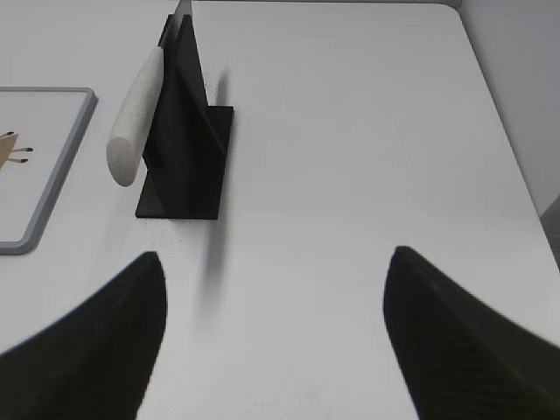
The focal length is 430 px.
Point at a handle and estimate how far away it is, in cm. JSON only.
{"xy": [134, 118], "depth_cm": 28.6}
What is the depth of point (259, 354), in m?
0.337
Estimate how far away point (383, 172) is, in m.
0.443
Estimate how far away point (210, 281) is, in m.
0.373
